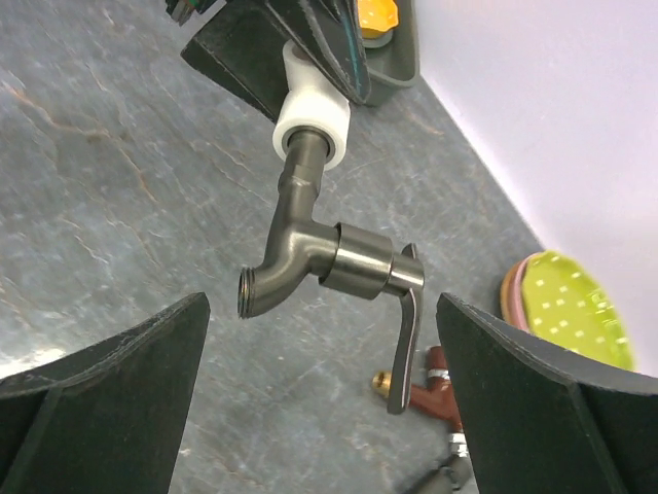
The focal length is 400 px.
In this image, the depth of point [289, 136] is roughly 0.20 metres.
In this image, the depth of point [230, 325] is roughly 0.32 metres.
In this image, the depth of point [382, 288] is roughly 0.17 metres.
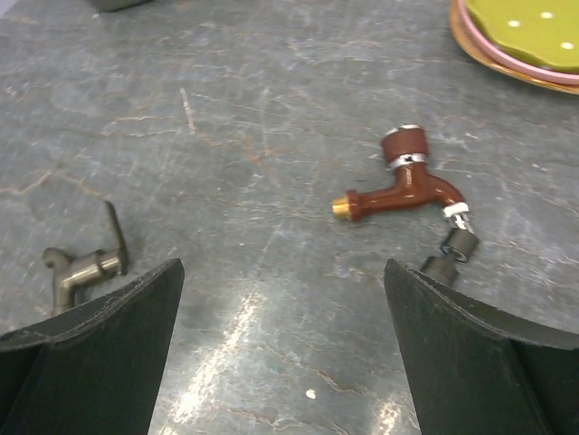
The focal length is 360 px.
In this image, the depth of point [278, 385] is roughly 0.27 metres.
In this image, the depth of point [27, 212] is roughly 0.38 metres.
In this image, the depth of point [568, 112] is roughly 0.31 metres.
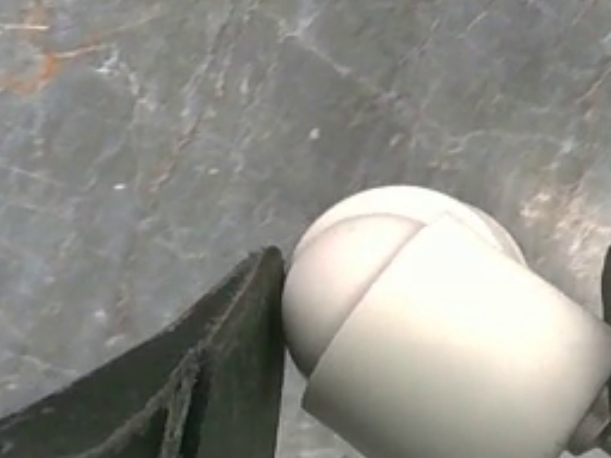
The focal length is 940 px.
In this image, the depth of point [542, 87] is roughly 0.30 metres.
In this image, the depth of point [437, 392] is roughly 0.11 metres.
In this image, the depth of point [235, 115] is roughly 0.31 metres.
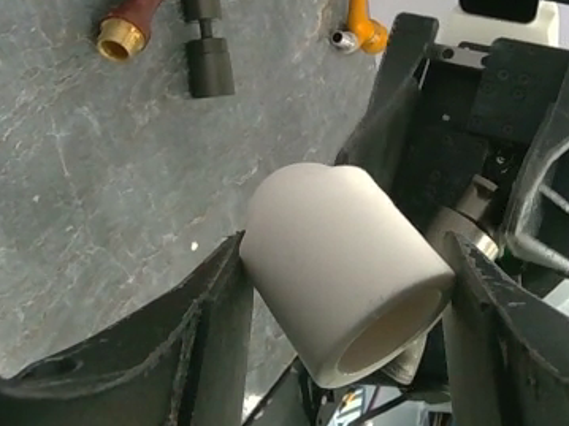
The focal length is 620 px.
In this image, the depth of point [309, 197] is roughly 0.12 metres.
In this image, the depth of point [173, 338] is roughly 0.09 metres.
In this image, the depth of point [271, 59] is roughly 0.54 metres.
